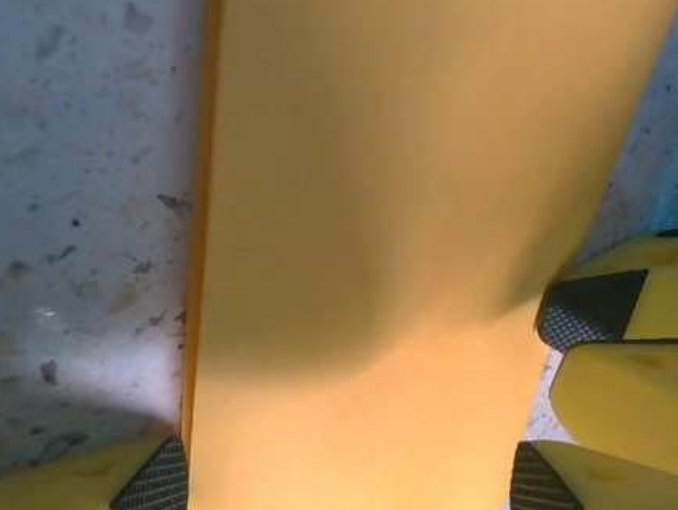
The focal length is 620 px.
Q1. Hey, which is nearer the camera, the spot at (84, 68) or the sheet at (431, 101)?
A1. the spot at (84, 68)

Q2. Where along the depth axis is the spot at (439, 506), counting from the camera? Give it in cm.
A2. 15.4 centimetres

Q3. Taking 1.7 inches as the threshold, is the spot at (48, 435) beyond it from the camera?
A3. yes

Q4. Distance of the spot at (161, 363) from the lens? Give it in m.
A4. 0.085 metres

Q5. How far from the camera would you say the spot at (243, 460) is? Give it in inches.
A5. 4.0 inches

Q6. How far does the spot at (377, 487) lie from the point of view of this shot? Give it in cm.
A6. 13.1 centimetres

